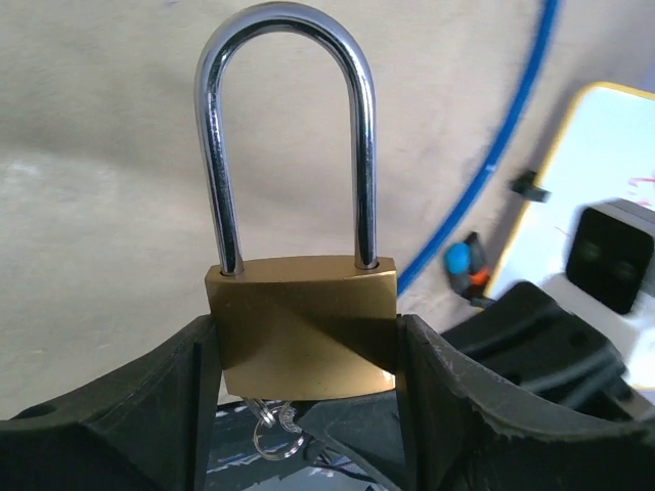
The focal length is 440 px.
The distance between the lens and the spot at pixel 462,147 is 0.369 metres.
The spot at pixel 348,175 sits 0.284 metres from the camera.
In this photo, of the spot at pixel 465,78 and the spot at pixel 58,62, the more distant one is the spot at pixel 465,78.
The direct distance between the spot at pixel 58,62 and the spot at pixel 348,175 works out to 0.172 metres.
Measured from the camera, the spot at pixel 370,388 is 0.143 metres away.
